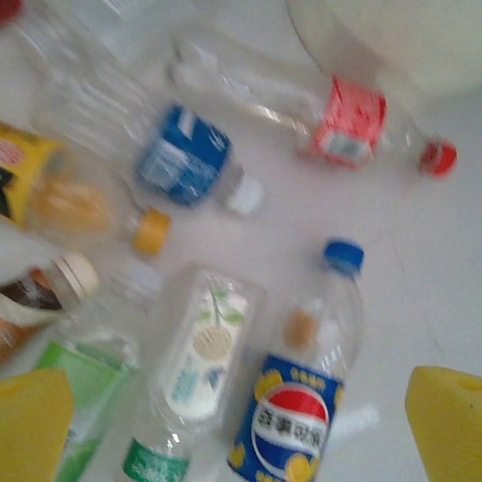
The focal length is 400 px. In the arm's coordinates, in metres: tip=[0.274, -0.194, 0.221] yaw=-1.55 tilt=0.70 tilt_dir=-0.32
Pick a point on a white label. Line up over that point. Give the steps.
White label: pixel (197, 382)
Spot straight below the gripper: (171, 349)
Offset right in the image ≈ 0.015 m
Offset up in the image ≈ -0.019 m
Image right, in the arm's axes = (cos(yaw), sin(yaw)) = (cos(-1.55), sin(-1.55)) = (0.021, -1.000)
Image up, in the arm's axes = (-sin(yaw), cos(yaw)) = (1.000, 0.021)
Move = offset right × image right + offset up × image up = 0.015 × (0.021, -1.000) + (-0.019) × (1.000, 0.021) = (-0.019, -0.015) m
New position = tip + move = (0.274, -0.194) + (-0.019, -0.015) = (0.255, -0.209) m
Length of the move = √((-0.019)² + (-0.015)²) = 0.024 m
Lined up before the move (within 0.02 m)? 0.024 ≥ 0.02, so no
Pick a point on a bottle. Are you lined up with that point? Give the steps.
Bottle: pixel (344, 125)
Spot straight below the gripper: (171, 349)
Offset right in the image ≈ 0.121 m
Offset up in the image ≈ 0.155 m
Image right, in the arm's axes = (cos(yaw), sin(yaw)) = (cos(-1.55), sin(-1.55)) = (0.021, -1.000)
Image up, in the arm's axes = (-sin(yaw), cos(yaw)) = (1.000, 0.021)
Move = offset right × image right + offset up × image up = 0.121 × (0.021, -1.000) + 0.155 × (1.000, 0.021) = (0.158, -0.118) m
New position = tip + move = (0.274, -0.194) + (0.158, -0.118) = (0.432, -0.312) m
Length of the move = √(0.158² + (-0.118)²) = 0.197 m
Lined up (within 0.02 m)? 0.197 ≥ 0.02, so no
